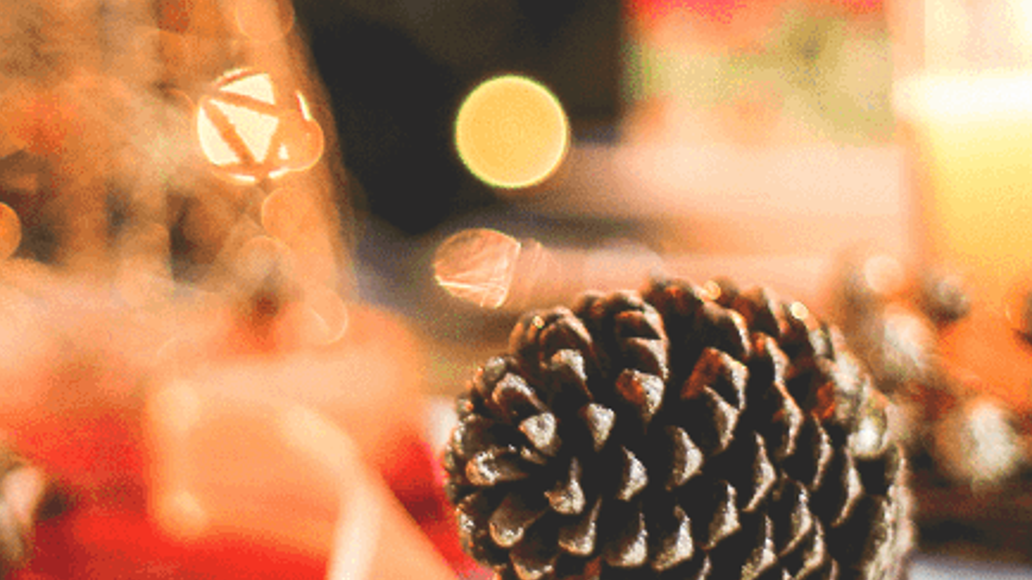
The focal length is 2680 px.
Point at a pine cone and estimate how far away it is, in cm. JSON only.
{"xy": [686, 483], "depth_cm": 31.8}
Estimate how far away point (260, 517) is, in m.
0.37
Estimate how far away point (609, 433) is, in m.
0.32
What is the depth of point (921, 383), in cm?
38.2
